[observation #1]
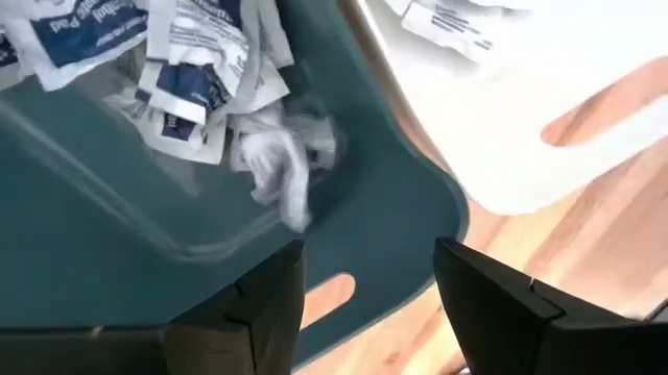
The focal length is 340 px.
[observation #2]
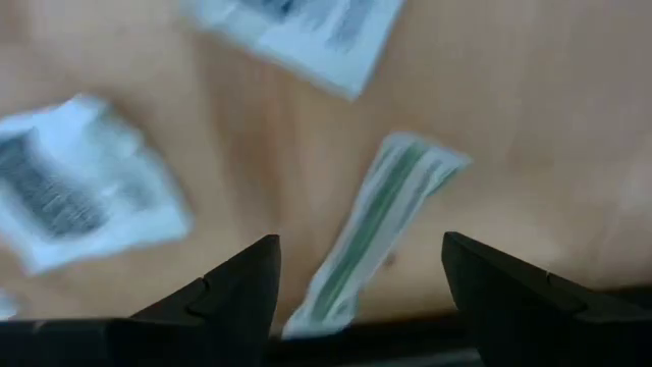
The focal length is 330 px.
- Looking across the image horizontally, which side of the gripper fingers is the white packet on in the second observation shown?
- left
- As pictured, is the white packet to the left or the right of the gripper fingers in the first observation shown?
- left
